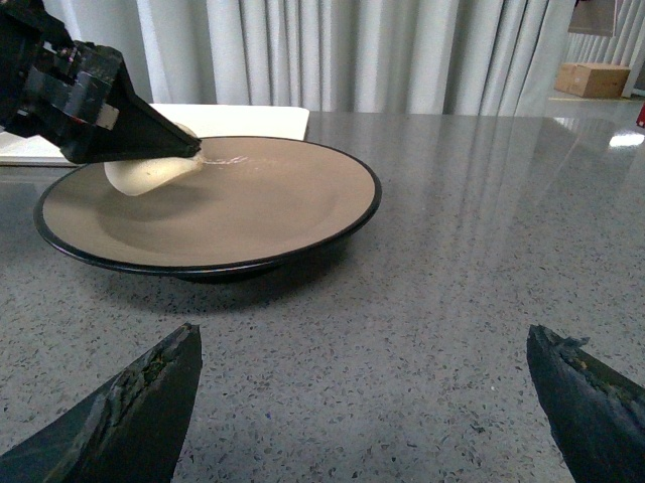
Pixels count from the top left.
Can you tell how far the spot at pixel (610, 271) is from the camera? [centimetres] Use a full sentence. From the lens, the spot at pixel (610, 271) is about 27.9 cm away.
Does the camera see the spot at pixel (428, 82) from a shorter distance than the spot at pixel (26, 212)? Nope
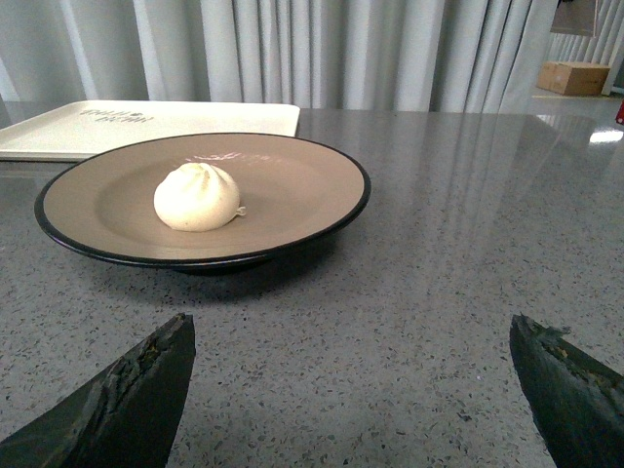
Can you tell how far the spot at pixel (136, 30) is from the camera? [centimetres] Use a full sentence. From the lens, the spot at pixel (136, 30) is about 67.2 cm away.
Does the camera see the spot at pixel (87, 80) from a shorter distance than the spot at pixel (320, 187)? Nope
